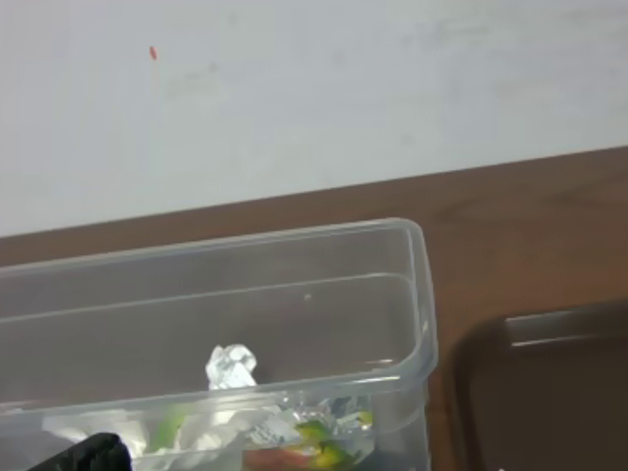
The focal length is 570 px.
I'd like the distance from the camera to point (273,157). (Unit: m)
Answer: 0.62
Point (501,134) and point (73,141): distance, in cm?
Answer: 45
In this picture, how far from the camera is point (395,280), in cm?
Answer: 32
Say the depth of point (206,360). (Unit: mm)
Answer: 363
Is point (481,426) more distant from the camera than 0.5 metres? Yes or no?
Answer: no
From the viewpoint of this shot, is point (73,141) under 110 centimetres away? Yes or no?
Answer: yes
